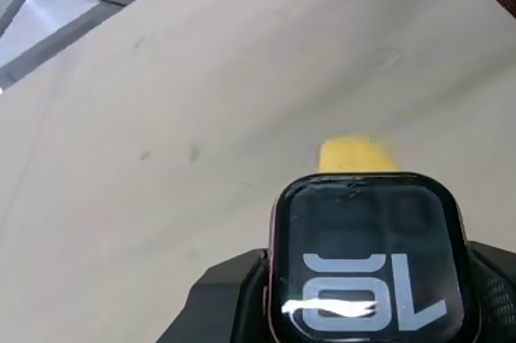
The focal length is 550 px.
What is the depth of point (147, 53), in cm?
53.6
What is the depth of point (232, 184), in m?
0.315
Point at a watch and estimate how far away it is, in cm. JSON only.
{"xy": [370, 297], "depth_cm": 8.3}
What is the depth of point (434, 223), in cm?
9.4
